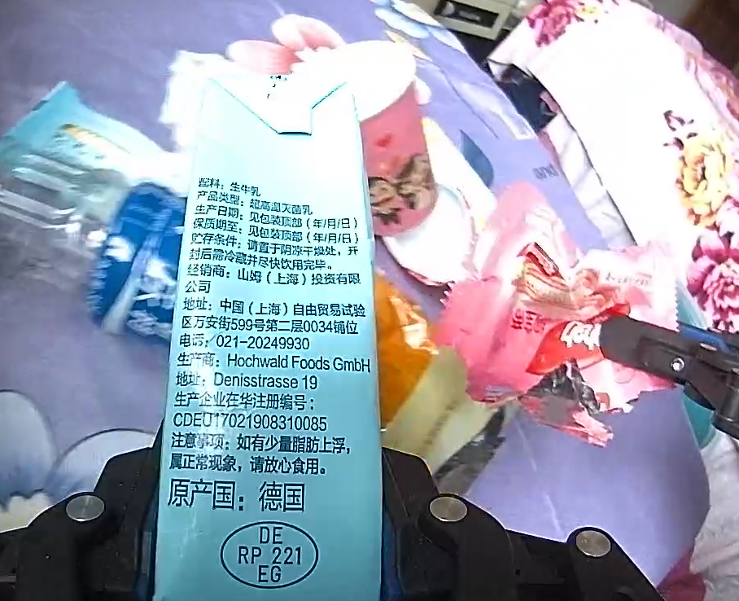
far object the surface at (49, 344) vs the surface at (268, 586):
surface at (49, 344)
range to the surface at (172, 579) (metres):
0.07
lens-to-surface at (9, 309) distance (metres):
0.18
